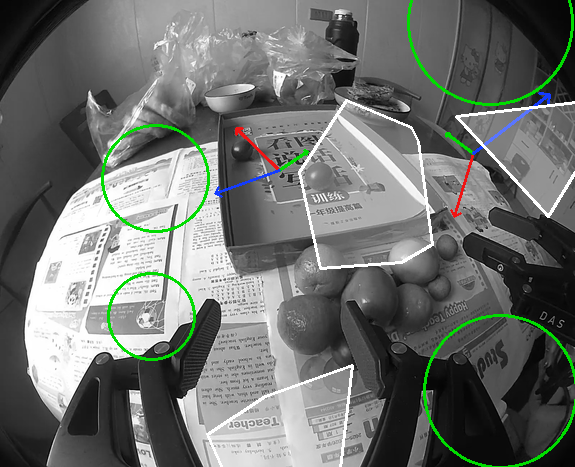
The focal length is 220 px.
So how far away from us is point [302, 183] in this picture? 250 millimetres
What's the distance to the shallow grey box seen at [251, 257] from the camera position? 170 millimetres
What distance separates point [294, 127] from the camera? 347 millimetres
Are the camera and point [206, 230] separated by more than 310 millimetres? no
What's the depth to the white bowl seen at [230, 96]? 362 millimetres
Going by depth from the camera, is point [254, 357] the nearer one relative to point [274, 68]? yes
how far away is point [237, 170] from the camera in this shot 266 millimetres
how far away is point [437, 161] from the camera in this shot 314 millimetres
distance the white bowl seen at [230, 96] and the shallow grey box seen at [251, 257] 371 millimetres
